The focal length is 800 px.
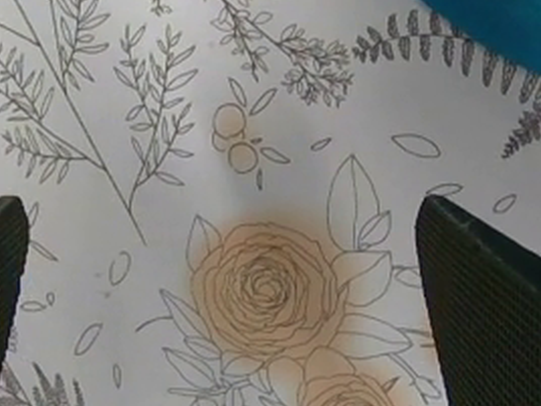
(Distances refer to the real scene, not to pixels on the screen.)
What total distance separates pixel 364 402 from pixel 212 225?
63 mm

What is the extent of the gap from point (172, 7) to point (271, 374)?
10.5 cm

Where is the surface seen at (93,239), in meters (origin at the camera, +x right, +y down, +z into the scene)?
(-0.051, 0.010, 0.229)

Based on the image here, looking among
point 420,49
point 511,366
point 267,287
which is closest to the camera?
point 511,366

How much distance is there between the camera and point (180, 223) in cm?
22.3

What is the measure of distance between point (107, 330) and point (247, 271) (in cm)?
4.7

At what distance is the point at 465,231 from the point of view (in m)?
0.125

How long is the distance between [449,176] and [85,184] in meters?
0.101

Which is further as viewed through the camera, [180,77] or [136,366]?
[136,366]

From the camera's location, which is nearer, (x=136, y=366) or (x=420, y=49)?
(x=420, y=49)

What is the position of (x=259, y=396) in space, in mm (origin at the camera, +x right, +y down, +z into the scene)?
(-3, 54, 230)

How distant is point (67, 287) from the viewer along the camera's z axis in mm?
235

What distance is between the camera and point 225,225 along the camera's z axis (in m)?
0.220

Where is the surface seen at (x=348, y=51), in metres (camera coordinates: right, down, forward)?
(0.020, -0.039, 0.203)

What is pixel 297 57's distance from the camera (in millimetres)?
206

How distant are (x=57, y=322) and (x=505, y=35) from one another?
0.149 meters

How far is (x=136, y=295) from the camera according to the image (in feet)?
0.756

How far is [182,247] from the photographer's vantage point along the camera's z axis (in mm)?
224

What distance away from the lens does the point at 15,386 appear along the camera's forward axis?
0.246m

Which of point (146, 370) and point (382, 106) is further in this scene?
point (146, 370)

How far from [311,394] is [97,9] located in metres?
0.122

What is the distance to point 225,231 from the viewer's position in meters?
0.221

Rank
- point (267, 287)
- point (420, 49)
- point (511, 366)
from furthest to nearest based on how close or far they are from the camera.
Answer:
point (267, 287) → point (420, 49) → point (511, 366)
